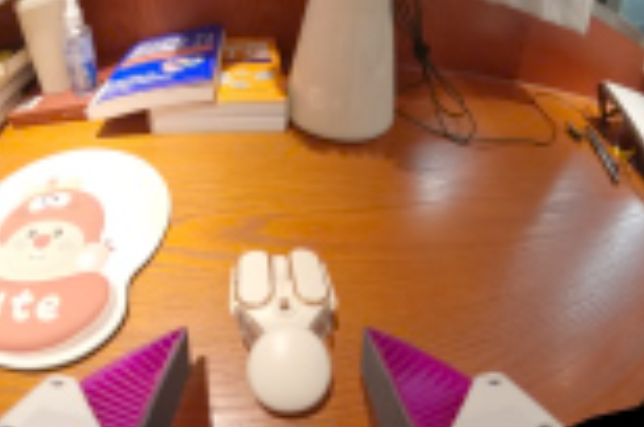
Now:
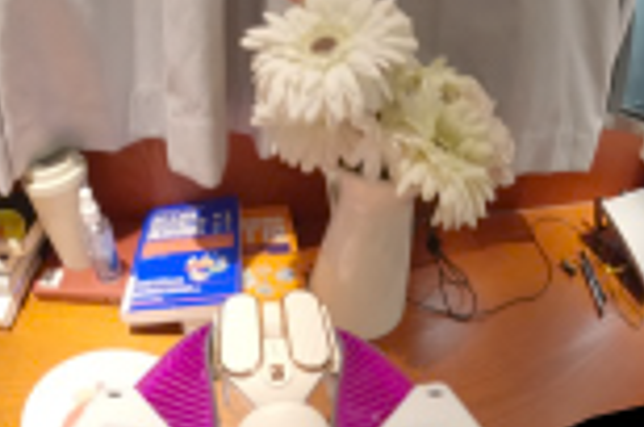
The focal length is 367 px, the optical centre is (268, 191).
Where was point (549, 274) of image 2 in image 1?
[554, 131]
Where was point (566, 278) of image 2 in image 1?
[573, 140]
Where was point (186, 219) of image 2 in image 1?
[168, 42]
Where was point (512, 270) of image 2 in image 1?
[513, 119]
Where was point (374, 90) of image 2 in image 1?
out of view
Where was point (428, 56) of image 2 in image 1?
out of view
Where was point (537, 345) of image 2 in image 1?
[548, 184]
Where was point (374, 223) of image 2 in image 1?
out of view
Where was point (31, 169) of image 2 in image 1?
out of view
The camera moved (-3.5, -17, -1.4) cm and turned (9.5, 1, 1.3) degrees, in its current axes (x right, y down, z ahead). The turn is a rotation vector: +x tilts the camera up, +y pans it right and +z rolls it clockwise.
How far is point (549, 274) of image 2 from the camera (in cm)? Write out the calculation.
In image 1: (554, 131)
Lens distortion: too large to triangulate
Depth by eye ≈ 47.3 cm
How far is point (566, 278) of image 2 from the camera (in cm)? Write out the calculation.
In image 1: (573, 140)
Lens distortion: too large to triangulate
Depth by eye ≈ 45.8 cm
